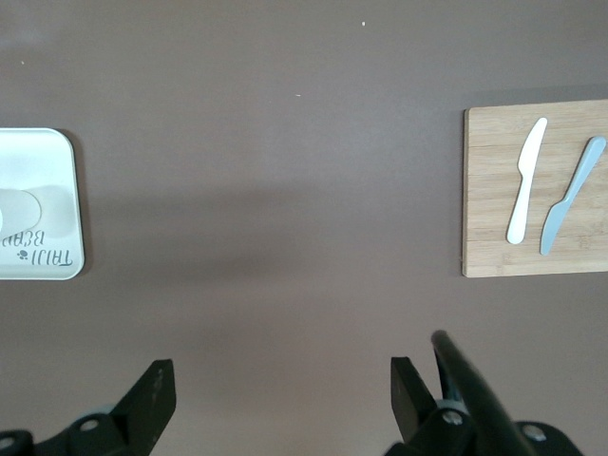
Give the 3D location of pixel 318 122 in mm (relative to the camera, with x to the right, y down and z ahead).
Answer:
(17, -149, 511)

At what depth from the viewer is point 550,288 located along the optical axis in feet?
1.785

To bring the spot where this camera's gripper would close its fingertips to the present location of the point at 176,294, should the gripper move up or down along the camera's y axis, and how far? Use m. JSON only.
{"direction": "down", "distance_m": 0.038}

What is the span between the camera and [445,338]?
0.456 ft

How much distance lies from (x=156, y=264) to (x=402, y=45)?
18.43 inches

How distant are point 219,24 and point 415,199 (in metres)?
0.361

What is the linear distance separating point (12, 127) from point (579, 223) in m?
0.812

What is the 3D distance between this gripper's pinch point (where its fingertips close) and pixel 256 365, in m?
0.443

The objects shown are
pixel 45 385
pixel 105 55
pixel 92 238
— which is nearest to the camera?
pixel 105 55

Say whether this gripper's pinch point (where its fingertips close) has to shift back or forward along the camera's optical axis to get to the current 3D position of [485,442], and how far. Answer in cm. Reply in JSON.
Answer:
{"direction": "back", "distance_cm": 7.3}

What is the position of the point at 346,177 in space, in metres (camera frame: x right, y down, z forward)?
(0.057, -0.074, 0.523)

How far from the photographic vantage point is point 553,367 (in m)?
0.566

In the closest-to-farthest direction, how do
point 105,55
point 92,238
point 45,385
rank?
point 105,55 → point 92,238 → point 45,385

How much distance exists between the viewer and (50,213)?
536mm

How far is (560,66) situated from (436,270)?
1.061 ft

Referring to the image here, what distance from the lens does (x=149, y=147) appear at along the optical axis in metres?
0.520

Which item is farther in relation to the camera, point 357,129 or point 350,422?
point 350,422

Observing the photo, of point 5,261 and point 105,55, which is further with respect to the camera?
point 5,261

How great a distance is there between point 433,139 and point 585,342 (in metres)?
0.393

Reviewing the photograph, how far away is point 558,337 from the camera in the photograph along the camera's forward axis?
557mm

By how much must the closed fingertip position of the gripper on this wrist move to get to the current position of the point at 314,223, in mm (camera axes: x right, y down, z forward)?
(23, -68, 371)

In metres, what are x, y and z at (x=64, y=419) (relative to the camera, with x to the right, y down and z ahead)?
(-0.397, 0.312, 0.597)

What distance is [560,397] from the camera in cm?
57.4

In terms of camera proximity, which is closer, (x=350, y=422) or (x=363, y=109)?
(x=363, y=109)

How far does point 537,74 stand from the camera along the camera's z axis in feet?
1.621

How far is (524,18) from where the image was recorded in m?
0.482

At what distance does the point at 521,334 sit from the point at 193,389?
1.700 ft
